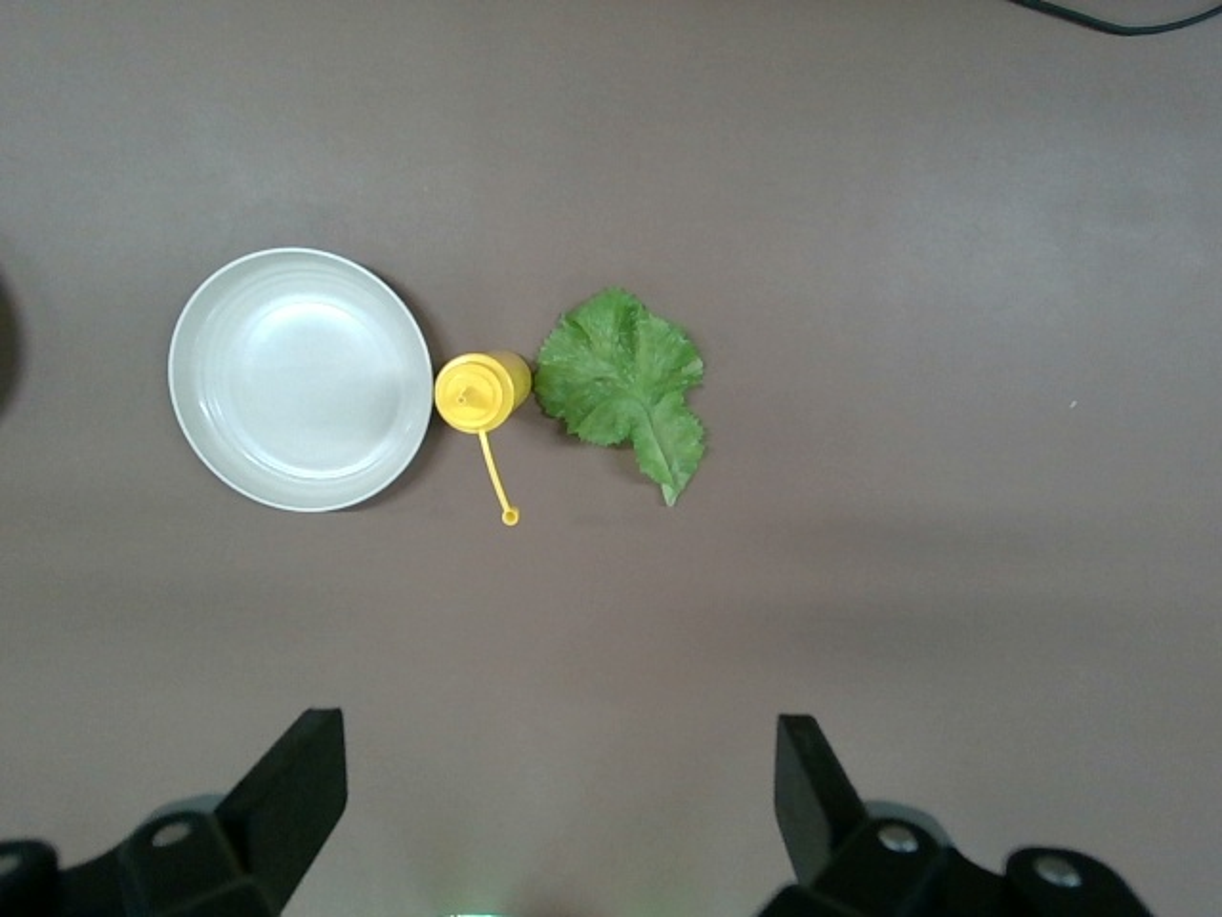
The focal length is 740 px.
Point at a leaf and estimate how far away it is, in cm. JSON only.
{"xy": [617, 371], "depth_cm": 56.9}
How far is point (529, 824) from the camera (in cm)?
65.4
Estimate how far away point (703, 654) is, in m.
0.62
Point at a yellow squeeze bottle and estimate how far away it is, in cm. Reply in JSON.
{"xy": [482, 390], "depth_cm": 43.0}
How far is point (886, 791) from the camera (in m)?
0.65
